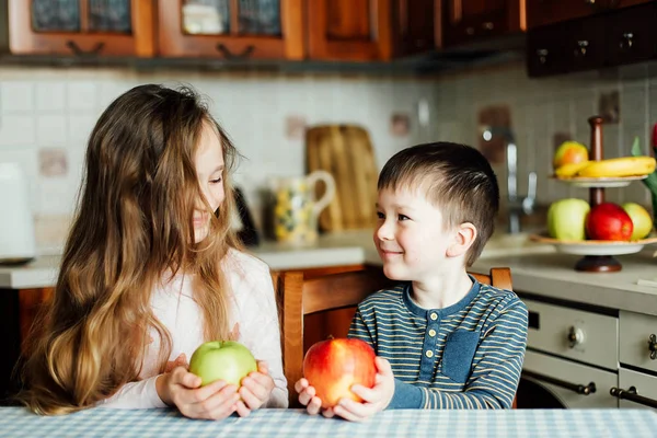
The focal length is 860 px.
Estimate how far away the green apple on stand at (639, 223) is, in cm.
194.3
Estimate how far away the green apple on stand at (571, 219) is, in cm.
194.2
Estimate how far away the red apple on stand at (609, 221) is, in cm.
188.6
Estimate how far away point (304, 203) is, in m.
2.901
